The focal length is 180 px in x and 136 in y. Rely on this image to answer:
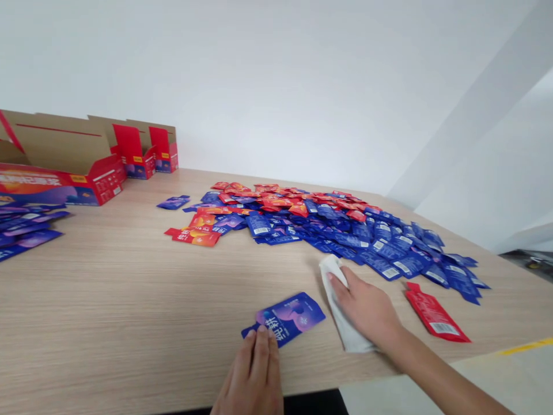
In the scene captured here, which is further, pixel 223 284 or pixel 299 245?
pixel 299 245

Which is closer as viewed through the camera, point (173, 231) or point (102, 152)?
point (173, 231)

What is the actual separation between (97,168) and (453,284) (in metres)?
1.033

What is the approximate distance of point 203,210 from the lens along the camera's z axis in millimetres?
582

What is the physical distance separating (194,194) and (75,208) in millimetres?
341

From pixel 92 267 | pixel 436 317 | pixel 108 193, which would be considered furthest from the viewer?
pixel 108 193

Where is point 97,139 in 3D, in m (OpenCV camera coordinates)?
(-0.554, -0.281, 0.538)

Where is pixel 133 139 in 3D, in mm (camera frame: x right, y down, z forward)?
(-540, -340, 657)

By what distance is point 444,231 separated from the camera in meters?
0.791

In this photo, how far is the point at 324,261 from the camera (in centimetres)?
37.1

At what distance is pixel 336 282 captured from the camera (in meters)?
0.337

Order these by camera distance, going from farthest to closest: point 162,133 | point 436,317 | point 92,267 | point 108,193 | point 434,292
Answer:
point 162,133 > point 108,193 > point 434,292 > point 436,317 > point 92,267

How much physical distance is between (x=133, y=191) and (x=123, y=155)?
202 mm

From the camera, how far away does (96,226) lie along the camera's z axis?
0.438 metres

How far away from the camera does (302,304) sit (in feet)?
1.053

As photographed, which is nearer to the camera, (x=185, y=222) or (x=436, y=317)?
(x=436, y=317)

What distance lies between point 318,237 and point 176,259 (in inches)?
14.97

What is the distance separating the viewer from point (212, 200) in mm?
671

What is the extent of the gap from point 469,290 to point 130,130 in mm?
1219

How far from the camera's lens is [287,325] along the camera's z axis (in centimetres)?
28.9

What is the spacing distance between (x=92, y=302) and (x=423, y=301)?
2.022ft

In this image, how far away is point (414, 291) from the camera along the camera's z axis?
1.362 ft

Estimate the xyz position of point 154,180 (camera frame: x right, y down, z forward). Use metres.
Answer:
(-0.553, -0.160, 0.795)
